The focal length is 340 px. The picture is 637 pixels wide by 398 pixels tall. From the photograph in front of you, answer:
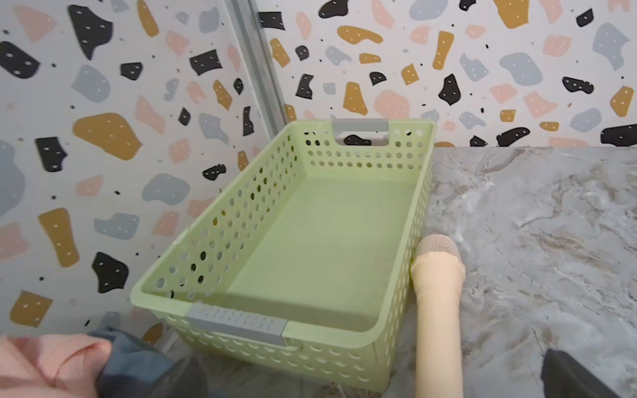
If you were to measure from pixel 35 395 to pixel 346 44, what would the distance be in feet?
1.504

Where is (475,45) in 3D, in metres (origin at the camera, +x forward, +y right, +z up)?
(0.428, 0.214, 0.195)

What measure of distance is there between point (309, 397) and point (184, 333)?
0.400 feet

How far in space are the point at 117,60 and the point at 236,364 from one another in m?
0.302

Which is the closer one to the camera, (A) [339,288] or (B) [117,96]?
(A) [339,288]

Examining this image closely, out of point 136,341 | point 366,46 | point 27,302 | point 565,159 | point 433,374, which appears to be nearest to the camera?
point 433,374

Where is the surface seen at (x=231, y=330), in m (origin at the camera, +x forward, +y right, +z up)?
(0.252, -0.057, -0.084)

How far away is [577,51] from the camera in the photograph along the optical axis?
38.4 cm

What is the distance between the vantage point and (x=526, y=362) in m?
0.247

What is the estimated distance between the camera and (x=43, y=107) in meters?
0.327

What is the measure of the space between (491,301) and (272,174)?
0.290 metres

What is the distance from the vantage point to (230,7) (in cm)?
49.4

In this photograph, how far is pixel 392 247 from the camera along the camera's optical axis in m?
0.373

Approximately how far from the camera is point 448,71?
1.507 feet

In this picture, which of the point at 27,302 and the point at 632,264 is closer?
the point at 632,264

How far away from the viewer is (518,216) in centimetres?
35.9

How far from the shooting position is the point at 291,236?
16.89 inches

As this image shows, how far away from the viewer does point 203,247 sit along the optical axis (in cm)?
36.1

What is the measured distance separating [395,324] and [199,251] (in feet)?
0.653

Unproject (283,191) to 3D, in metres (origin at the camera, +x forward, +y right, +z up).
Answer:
(0.474, -0.043, 0.009)

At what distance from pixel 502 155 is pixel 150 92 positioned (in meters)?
0.450

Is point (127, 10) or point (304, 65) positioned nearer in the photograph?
point (127, 10)

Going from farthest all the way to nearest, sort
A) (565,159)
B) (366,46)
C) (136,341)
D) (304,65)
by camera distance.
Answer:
(304,65) → (366,46) → (565,159) → (136,341)
